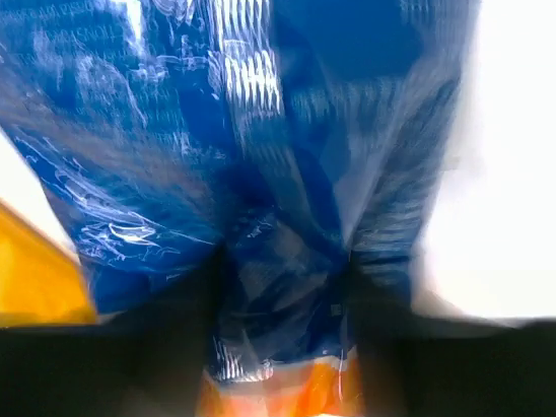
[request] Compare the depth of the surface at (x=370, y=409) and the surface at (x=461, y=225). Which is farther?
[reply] the surface at (x=461, y=225)
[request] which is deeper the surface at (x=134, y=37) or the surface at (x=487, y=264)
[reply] the surface at (x=487, y=264)
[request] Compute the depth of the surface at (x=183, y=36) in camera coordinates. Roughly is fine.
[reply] 11 centimeters
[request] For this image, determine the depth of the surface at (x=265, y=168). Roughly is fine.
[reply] 12 centimeters
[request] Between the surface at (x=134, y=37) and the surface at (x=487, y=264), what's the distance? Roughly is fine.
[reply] 16 centimeters
